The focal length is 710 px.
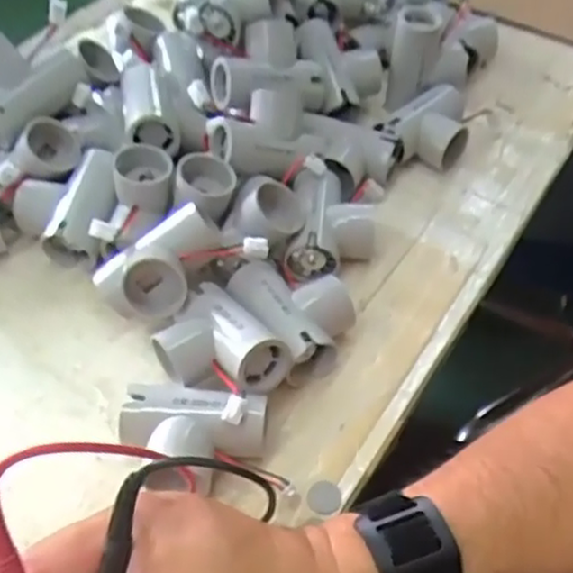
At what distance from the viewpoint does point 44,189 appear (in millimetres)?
475

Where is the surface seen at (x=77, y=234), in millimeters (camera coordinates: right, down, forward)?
(-128, -30, 452)

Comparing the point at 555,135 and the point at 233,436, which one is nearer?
the point at 233,436

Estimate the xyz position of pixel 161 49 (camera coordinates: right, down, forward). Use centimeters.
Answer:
(-9.2, -17.5, 56.3)

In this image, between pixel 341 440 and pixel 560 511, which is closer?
pixel 560 511

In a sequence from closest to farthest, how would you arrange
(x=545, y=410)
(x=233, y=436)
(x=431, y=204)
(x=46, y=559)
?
(x=46, y=559) → (x=545, y=410) → (x=233, y=436) → (x=431, y=204)

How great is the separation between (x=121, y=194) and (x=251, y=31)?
0.160m

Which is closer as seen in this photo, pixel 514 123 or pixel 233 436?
pixel 233 436

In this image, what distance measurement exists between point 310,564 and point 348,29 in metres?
0.465

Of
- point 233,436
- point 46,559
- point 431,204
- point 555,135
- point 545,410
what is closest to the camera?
point 46,559

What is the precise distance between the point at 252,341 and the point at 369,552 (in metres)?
0.134

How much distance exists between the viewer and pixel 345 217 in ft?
1.512

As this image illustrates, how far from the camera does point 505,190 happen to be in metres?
0.528

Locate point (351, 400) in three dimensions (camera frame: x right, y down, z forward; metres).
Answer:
(0.038, 0.066, 0.404)

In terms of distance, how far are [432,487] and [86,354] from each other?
0.740 ft

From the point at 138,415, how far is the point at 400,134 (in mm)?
287

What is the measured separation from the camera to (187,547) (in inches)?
9.98

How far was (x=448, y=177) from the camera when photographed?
535mm

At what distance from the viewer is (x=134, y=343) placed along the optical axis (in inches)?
17.21

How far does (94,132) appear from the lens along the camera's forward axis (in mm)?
538

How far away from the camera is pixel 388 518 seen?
0.928ft

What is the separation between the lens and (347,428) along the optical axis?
391 millimetres

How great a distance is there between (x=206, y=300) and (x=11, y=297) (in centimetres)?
13.1
